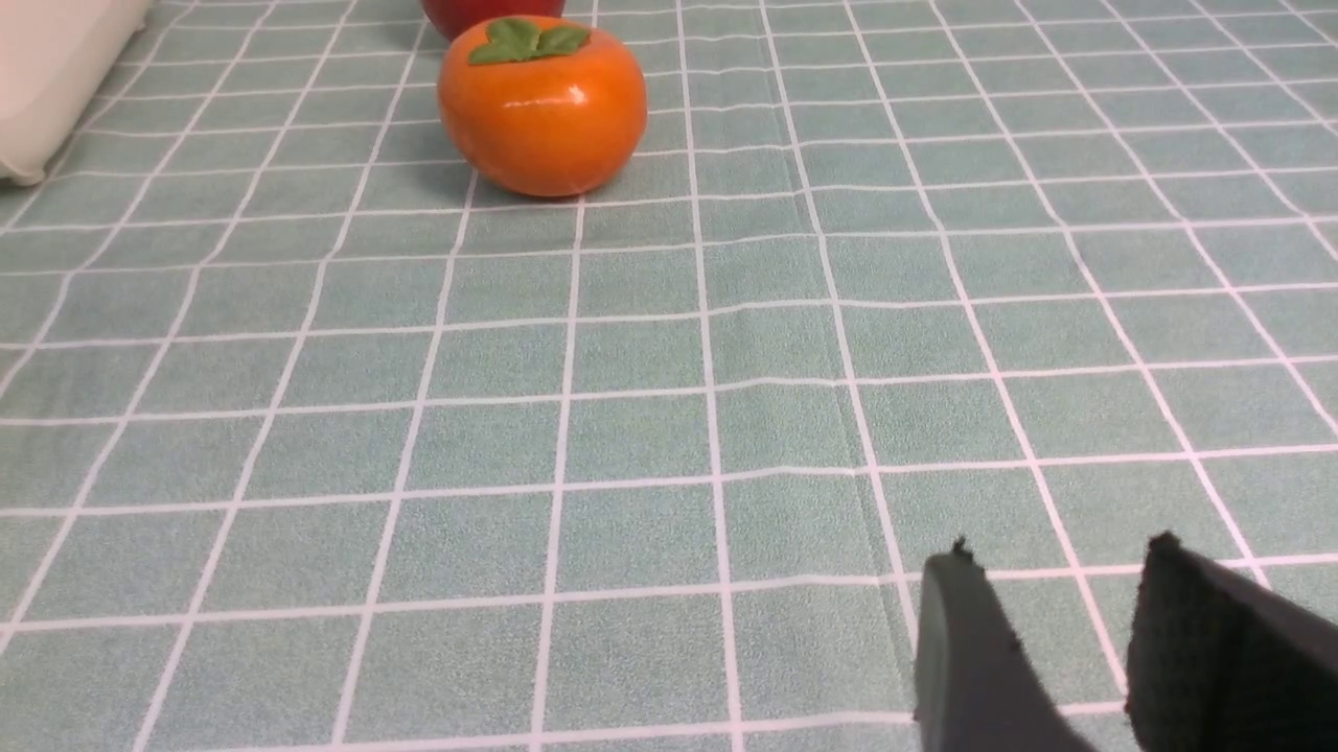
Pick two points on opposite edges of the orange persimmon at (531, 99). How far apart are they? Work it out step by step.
True span ≈ 8.4 cm
Edge pixels: (437, 99), (646, 99)
Span in the image = 646 − 437 = 209 px
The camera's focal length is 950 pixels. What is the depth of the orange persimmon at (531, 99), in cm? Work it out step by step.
Distance from the camera = focal length × true span ÷ span in the image = 950 × 8.4 ÷ 209 = 38.2 cm
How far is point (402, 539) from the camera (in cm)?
28.7
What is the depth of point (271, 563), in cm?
28.2
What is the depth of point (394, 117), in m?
0.482
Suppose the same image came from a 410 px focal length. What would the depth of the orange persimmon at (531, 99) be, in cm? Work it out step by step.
Distance from the camera = focal length × true span ÷ span in the image = 410 × 8.4 ÷ 209 = 16.5 cm
